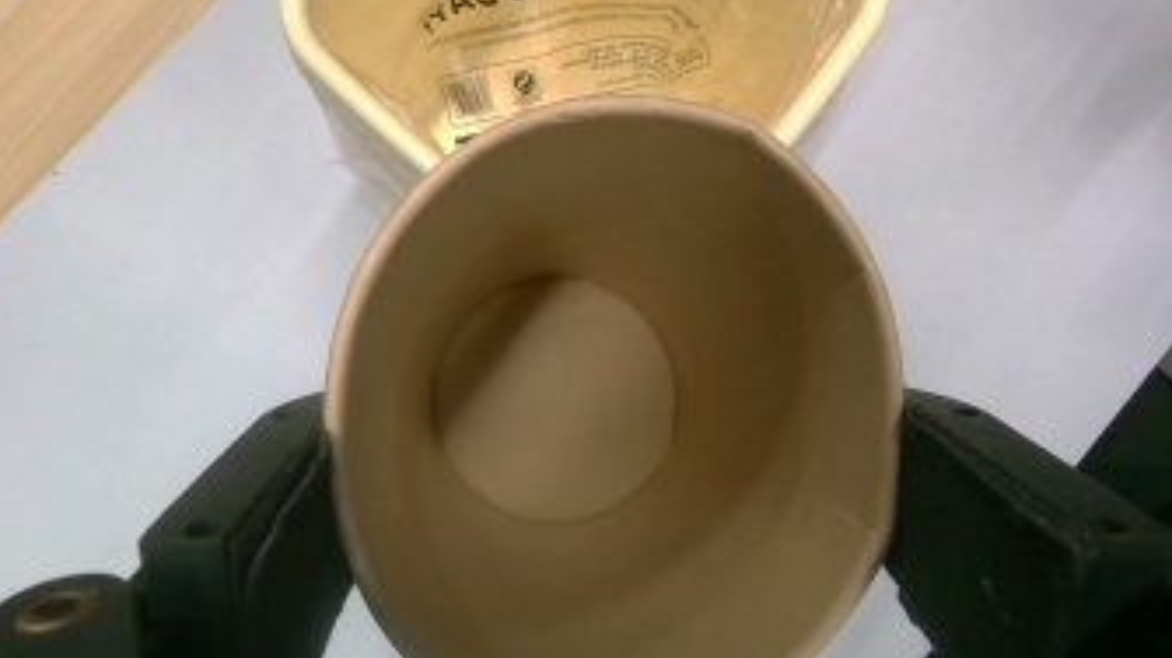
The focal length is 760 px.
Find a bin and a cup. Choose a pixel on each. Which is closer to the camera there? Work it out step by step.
Bin: at (589, 36), depth ~ 35.3 cm
Cup: at (613, 404), depth ~ 14.3 cm
Compare the depths: 14.3 < 35.3
Closer to the camera: cup
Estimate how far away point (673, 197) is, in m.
0.093
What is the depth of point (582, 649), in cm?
9.3
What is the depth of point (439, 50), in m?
0.356
